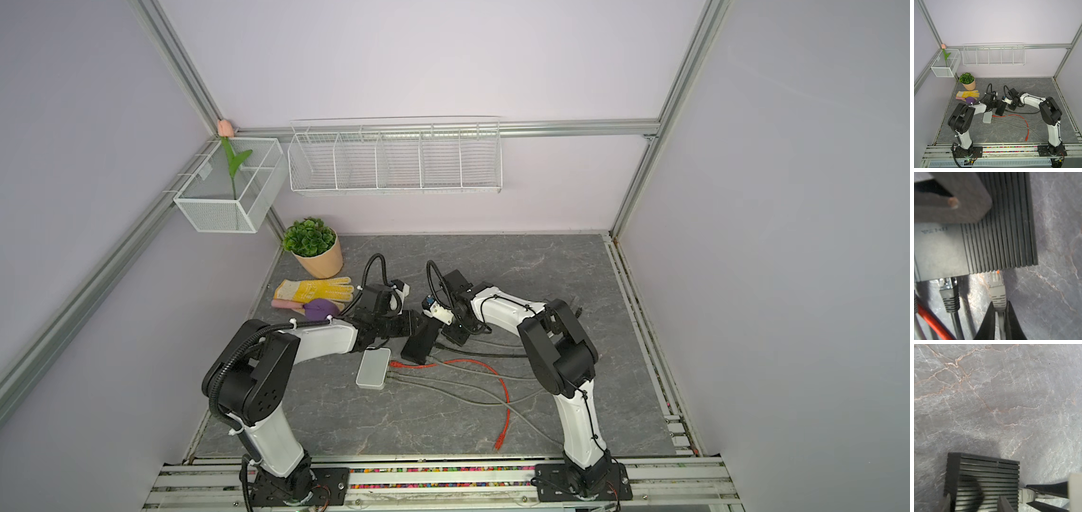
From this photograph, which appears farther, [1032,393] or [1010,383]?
[1032,393]

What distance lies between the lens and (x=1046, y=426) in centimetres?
23.3

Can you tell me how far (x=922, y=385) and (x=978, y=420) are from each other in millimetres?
66

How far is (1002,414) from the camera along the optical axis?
0.17 meters

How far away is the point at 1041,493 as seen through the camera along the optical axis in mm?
161

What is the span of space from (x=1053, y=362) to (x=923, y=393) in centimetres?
26.2

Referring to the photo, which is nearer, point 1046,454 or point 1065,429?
point 1046,454

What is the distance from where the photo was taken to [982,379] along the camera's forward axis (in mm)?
159

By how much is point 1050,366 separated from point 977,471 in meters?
0.26

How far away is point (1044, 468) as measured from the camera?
0.21 m

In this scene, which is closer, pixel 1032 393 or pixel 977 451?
pixel 977 451

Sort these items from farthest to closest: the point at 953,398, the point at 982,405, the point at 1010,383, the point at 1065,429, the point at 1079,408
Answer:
the point at 1079,408, the point at 1065,429, the point at 1010,383, the point at 982,405, the point at 953,398

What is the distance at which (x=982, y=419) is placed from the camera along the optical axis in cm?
14.9

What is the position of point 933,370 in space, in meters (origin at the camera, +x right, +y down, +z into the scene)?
(-0.063, -0.053, 0.119)

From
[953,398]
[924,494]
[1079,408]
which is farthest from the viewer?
[1079,408]

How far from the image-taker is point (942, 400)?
120 mm

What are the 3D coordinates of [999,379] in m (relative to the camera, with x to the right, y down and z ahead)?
(0.000, -0.059, 0.179)

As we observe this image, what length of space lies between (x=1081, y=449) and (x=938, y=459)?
11.36 inches

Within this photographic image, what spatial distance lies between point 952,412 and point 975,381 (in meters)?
0.05

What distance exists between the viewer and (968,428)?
0.442ft

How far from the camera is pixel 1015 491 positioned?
11.4 centimetres

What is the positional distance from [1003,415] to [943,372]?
84 mm

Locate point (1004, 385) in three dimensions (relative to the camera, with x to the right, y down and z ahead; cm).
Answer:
(0.7, -5.3, 18.3)
